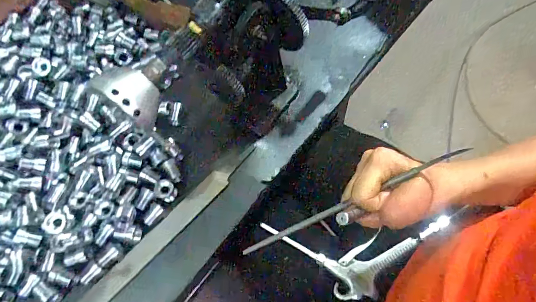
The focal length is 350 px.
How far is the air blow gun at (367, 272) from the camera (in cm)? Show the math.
Endpoints: (281, 240), (452, 218)
True span: about 21.1 cm
Span in the image = sqrt((452 - 281)^2 + (240 - 218)^2) = 172 px
Depth = focal length * true span / span in the image = 350 * 21.1 / 172 = 42.9 cm
